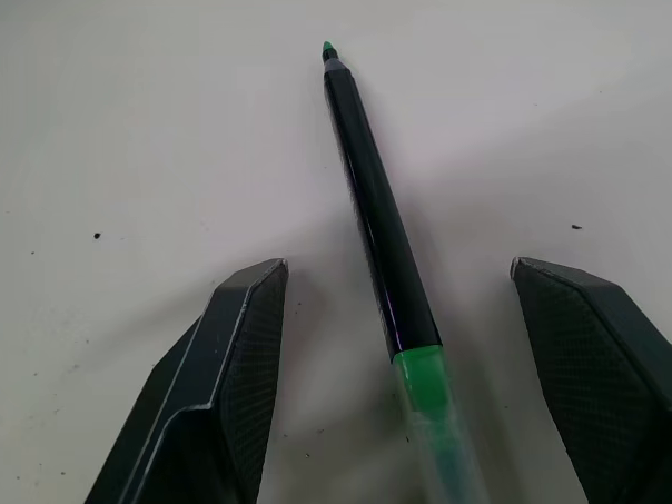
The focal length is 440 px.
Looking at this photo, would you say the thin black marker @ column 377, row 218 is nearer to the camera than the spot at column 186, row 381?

No

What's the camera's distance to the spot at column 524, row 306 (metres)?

Roughly 0.097 meters

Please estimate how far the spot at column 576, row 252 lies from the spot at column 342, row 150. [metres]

Roughly 0.063 meters

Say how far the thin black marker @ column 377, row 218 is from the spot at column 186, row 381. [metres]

Roughly 0.053 meters

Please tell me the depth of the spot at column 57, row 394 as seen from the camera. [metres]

Roughly 0.099 meters

